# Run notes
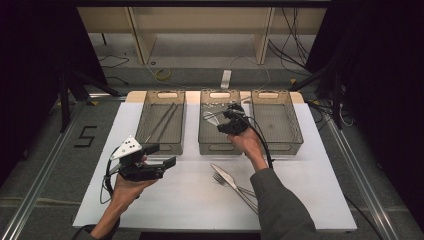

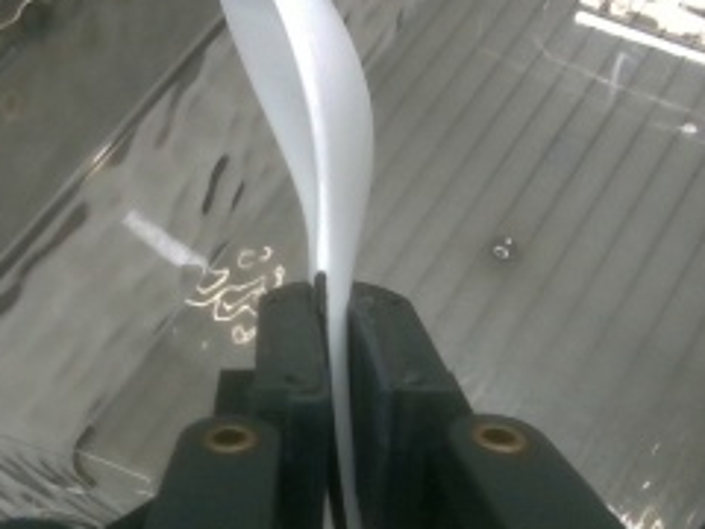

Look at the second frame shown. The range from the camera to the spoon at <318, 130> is 10 cm.
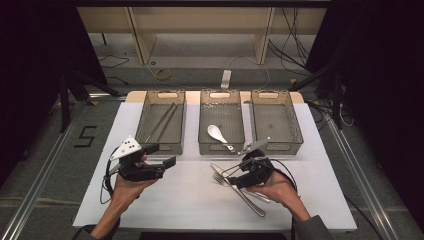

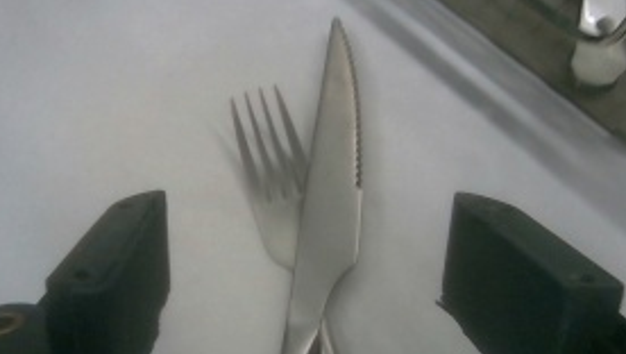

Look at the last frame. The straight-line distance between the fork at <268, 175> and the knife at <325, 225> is 3 cm.
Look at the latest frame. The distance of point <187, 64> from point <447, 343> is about 15 cm.
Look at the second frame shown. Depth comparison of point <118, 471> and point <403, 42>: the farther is point <403, 42>.
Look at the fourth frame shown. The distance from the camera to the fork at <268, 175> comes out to 19 cm.
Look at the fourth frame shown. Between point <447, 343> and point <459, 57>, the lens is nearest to point <447, 343>.
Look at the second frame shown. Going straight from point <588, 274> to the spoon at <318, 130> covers 13 cm.
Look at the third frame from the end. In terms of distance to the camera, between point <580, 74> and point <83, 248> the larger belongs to point <580, 74>.
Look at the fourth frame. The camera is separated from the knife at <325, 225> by 17 cm.
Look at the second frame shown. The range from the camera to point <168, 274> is 18 cm.
